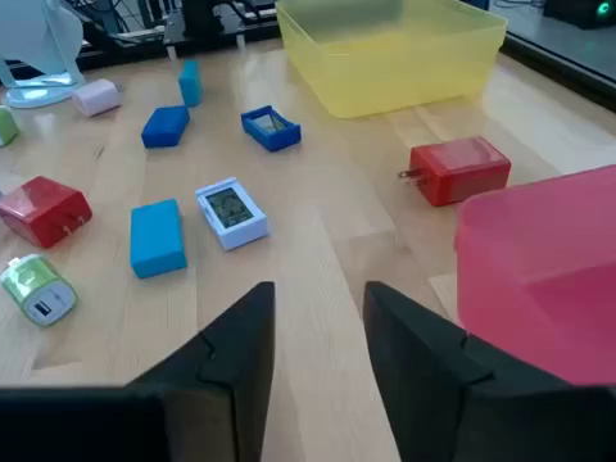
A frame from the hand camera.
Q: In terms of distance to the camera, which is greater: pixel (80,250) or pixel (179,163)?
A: pixel (179,163)
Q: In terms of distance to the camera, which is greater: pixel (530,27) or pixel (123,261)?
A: pixel (530,27)
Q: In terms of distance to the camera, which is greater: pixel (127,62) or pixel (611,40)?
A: pixel (611,40)
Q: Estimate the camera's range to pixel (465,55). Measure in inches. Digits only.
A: 16.1
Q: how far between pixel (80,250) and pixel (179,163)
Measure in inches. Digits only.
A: 4.9
